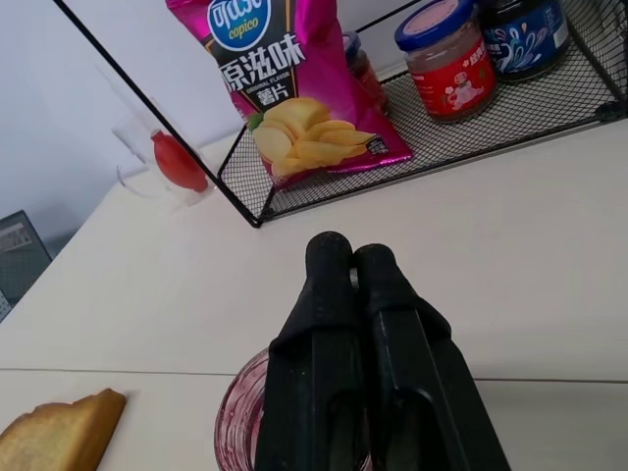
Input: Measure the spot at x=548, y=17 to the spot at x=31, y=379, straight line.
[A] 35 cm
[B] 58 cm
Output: B
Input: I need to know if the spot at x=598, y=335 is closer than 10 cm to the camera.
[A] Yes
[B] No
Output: B
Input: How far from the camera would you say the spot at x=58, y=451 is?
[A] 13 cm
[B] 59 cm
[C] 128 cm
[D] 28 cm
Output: D
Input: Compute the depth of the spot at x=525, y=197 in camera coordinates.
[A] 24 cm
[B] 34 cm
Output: A
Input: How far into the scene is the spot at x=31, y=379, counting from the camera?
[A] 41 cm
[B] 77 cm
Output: A
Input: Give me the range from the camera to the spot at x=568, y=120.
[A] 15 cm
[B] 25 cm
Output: B
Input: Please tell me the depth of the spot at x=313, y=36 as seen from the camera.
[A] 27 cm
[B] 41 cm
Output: A
